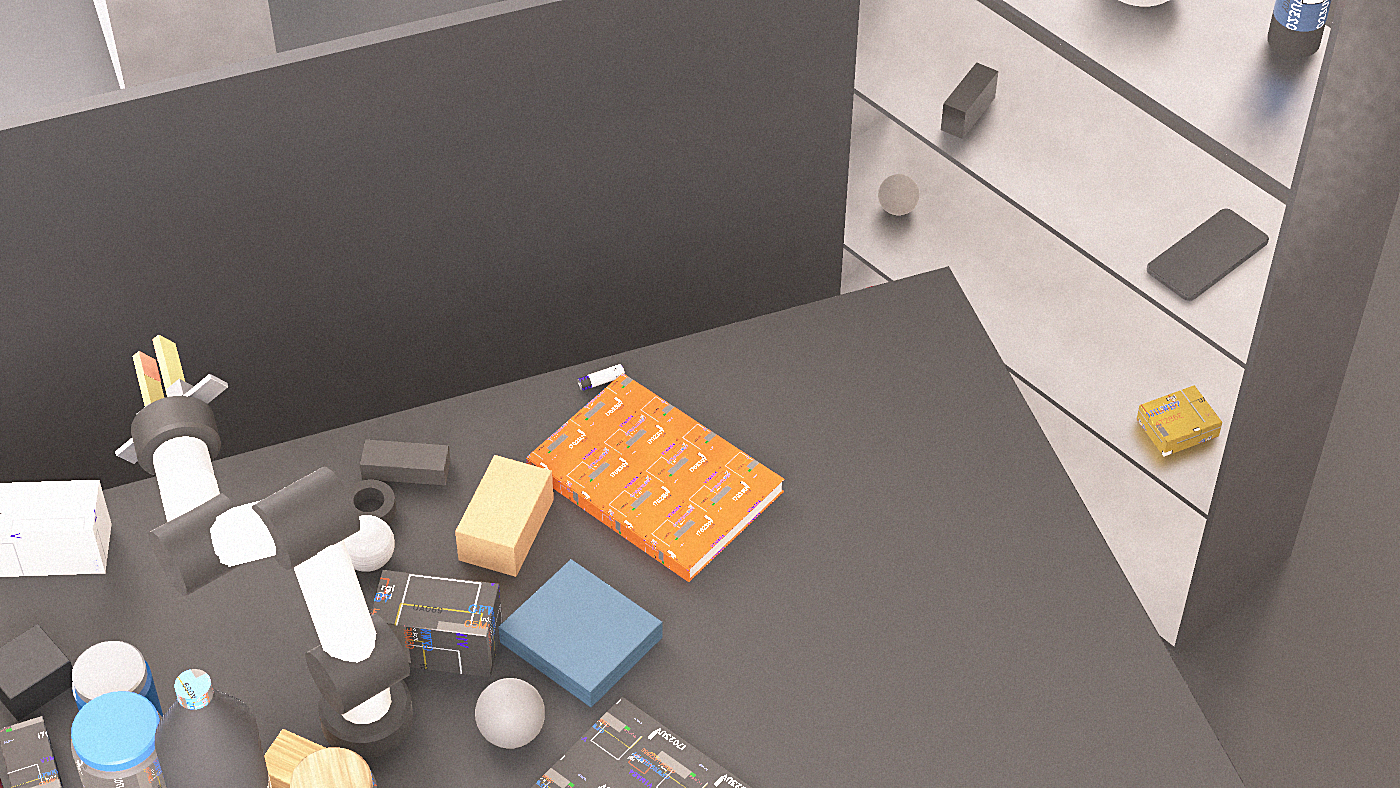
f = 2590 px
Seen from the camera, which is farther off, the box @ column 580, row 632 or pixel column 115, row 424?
Pixel column 115, row 424, I'd say.
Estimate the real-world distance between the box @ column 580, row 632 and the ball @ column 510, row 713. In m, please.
0.13 meters
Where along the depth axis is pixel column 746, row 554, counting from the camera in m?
Its depth is about 2.64 meters.
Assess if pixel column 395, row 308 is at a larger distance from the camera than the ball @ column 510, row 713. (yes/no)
Yes.
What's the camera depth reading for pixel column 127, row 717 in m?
About 2.34 meters.
